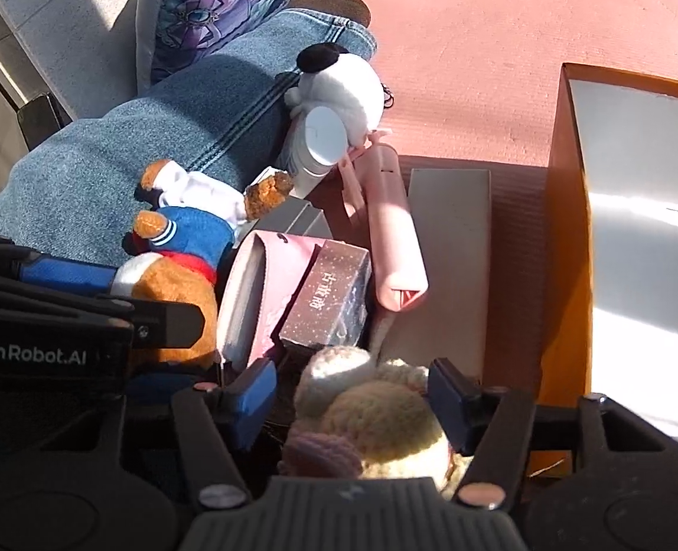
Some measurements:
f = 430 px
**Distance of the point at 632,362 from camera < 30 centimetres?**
Yep

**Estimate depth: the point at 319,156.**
About 26.0 centimetres

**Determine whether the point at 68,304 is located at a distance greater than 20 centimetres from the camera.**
Nope

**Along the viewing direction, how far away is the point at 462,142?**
About 36.0 centimetres

